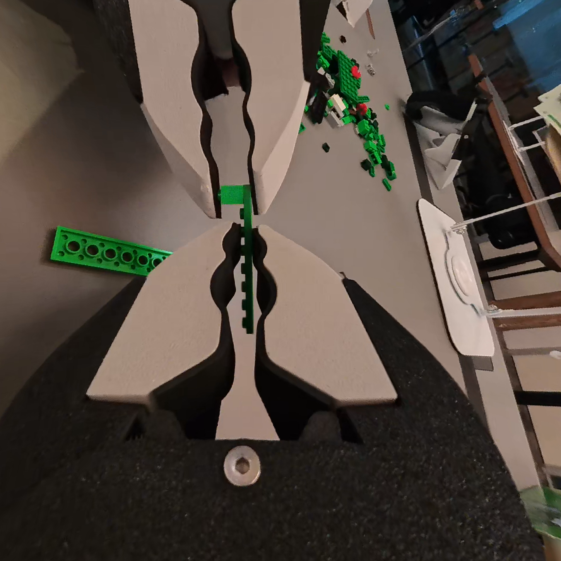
<question>how about the thin green plate at (247,265), is it farther than 5.6 centimeters from the camera
Reply YES or NO.</question>
<answer>YES</answer>
<question>how about the long green strip at (109,253), is it farther than 40 centimeters from the camera
Reply YES or NO.</question>
<answer>NO</answer>
<question>how about the point at (520,477), is it farther than 100 centimeters from the camera
Reply YES or NO.</question>
<answer>NO</answer>
<question>how about the point at (209,7), is it farther than 7.4 centimeters from the camera
Reply YES or NO.</question>
<answer>YES</answer>
<question>how about the point at (553,320), is it farther than 500 centimeters from the camera
Reply YES or NO.</question>
<answer>NO</answer>
